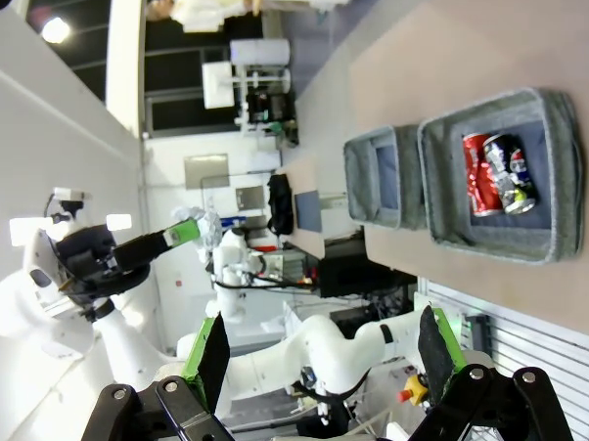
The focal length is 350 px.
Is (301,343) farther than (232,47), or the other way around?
(232,47)

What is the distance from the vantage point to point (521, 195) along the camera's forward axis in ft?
1.402

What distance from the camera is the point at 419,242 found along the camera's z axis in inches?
30.95

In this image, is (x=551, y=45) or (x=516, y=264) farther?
(x=516, y=264)

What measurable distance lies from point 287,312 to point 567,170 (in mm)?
2483

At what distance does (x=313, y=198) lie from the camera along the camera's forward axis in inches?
80.61

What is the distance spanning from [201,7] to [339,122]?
6.024ft

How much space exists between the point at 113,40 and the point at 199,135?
2.579 metres

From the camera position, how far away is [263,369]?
0.924m

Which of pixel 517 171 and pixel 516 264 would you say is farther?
pixel 516 264

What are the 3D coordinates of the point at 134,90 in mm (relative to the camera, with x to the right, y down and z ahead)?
(-2844, -2338, 5693)

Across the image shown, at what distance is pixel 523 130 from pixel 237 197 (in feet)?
19.072

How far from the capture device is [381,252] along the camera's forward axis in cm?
99.3

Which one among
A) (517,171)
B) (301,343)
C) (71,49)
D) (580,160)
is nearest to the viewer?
(580,160)

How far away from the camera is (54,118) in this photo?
246.2 centimetres

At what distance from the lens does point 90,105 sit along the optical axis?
338.5 cm

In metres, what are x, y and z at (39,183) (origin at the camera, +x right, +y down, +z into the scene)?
(-1.890, -0.288, 2.187)

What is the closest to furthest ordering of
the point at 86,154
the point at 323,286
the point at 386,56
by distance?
the point at 386,56
the point at 323,286
the point at 86,154

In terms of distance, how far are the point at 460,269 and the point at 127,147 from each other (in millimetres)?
5462

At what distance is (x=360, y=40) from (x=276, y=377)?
286.9 cm

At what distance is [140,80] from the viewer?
580.2cm

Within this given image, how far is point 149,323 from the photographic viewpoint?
4838mm

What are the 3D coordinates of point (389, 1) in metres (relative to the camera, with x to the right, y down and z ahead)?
(0.705, -1.618, 2.242)
